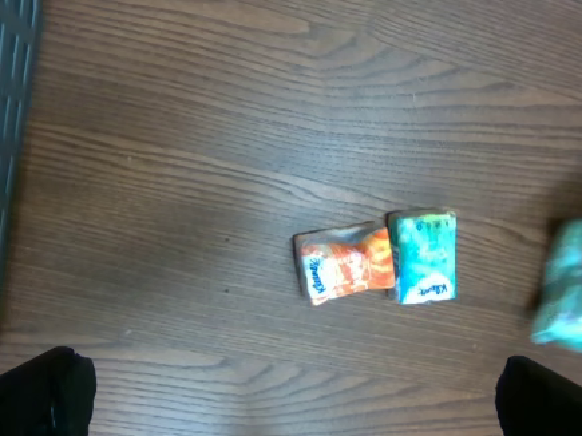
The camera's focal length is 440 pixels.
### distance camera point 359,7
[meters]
0.351

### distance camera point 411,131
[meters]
0.369

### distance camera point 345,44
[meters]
0.353

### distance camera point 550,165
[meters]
0.392

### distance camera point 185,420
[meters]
0.370

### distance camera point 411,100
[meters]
0.366

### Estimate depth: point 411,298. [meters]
0.358

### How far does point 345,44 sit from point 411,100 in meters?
0.072

